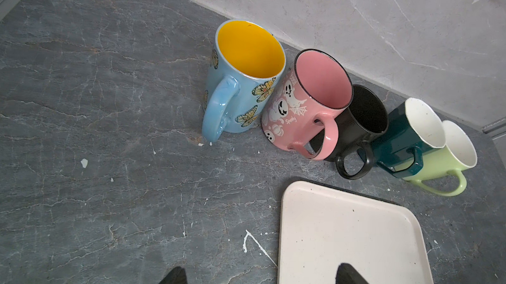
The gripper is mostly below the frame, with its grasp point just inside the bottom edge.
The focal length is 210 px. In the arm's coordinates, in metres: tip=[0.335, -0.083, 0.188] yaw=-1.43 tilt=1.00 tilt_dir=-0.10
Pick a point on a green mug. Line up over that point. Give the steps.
Green mug: pixel (448, 161)
Where the gripper would land: (206, 281)
Error right in the picture ~ 0.355 m
Error up in the picture ~ 0.157 m
Picture right, in the arm's axes = (cos(yaw), sin(yaw)) = (cos(-1.43), sin(-1.43)) = (0.140, -0.990)
Picture up, in the arm's axes = (-sin(yaw), cos(yaw)) = (0.990, 0.140)
Move = error right * picture right + error up * picture up = 0.355 * (0.140, -0.990) + 0.157 * (0.990, 0.140) = (0.205, -0.329) m
Goal = tip + move = (0.335, -0.083) + (0.205, -0.329) = (0.540, -0.412) m
Length of the move = sqrt(0.205**2 + (-0.329)**2) = 0.388 m
Lined up before the move (within 0.02 m)? 0.388 >= 0.02, so no
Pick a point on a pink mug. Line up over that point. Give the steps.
Pink mug: pixel (310, 97)
Where the gripper would land: (206, 281)
Error right in the picture ~ 0.080 m
Error up in the picture ~ 0.171 m
Picture right, in the arm's axes = (cos(yaw), sin(yaw)) = (cos(-1.43), sin(-1.43)) = (0.140, -0.990)
Picture up, in the arm's axes = (-sin(yaw), cos(yaw)) = (0.990, 0.140)
Move = error right * picture right + error up * picture up = 0.080 * (0.140, -0.990) + 0.171 * (0.990, 0.140) = (0.180, -0.055) m
Goal = tip + move = (0.335, -0.083) + (0.180, -0.055) = (0.515, -0.138) m
Length of the move = sqrt(0.180**2 + (-0.055)**2) = 0.188 m
Lined up before the move (within 0.02 m)? 0.188 >= 0.02, so no
